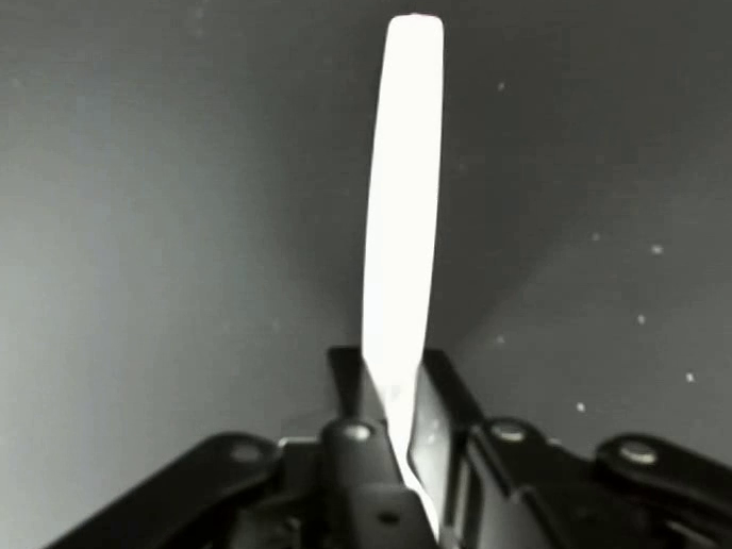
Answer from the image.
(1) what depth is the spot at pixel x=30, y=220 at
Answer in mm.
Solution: 164 mm.
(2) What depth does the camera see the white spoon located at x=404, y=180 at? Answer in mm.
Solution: 161 mm.
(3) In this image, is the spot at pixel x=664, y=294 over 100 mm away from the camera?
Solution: Yes.
